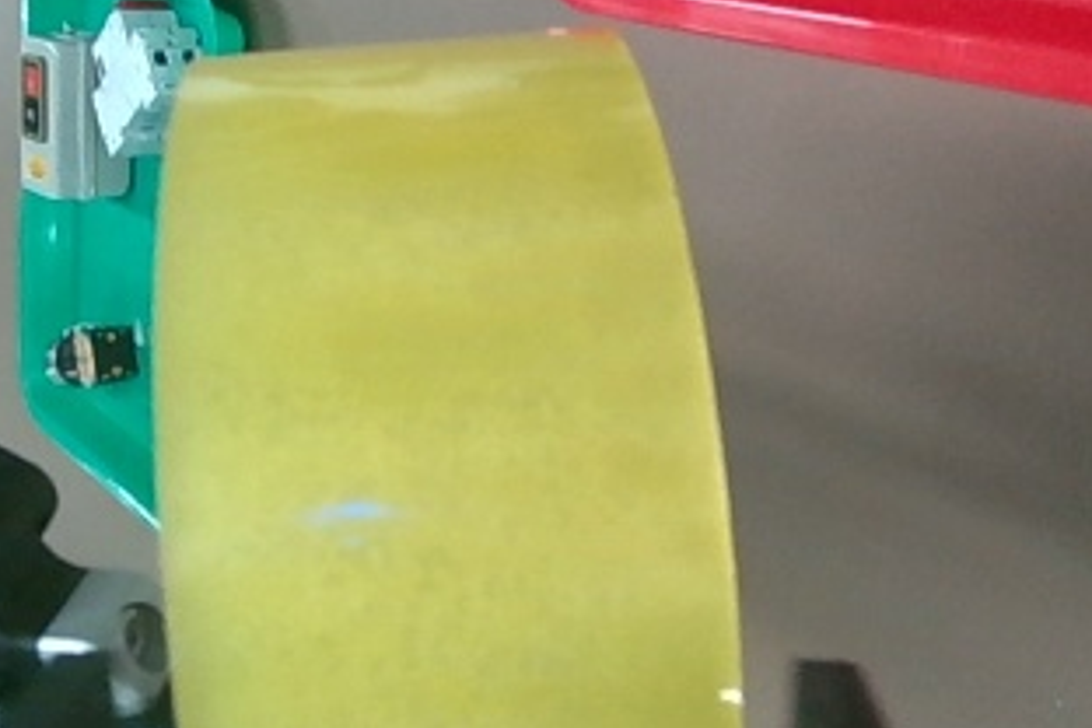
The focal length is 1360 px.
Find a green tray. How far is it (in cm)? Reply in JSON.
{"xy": [82, 253], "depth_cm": 88.0}
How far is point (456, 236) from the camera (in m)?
0.13
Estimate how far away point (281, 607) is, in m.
0.12
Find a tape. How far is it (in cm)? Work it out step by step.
Position in the image: (449, 533)
Edges: (166, 539), (723, 488)
Apparent span = √((723 - 166)² + (539 - 488)²) = 559 px
Physical span ≈ 5.2 cm
Depth = focal length × physical span / apparent span = 1360 × 5.2 / 559 = 12.7 cm
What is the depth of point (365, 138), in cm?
14.2
